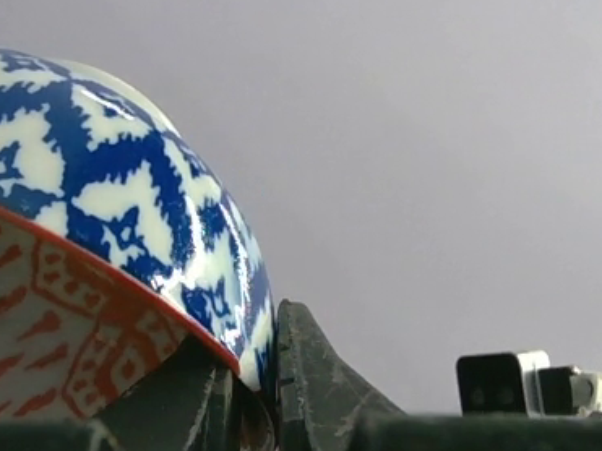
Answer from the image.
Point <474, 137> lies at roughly 28.0 in from the camera.
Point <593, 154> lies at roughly 28.2 in from the camera.
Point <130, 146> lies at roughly 4.2 in from the camera.
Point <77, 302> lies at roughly 6.9 in from the camera.
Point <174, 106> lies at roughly 27.4 in from the camera.
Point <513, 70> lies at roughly 28.5 in from the camera.
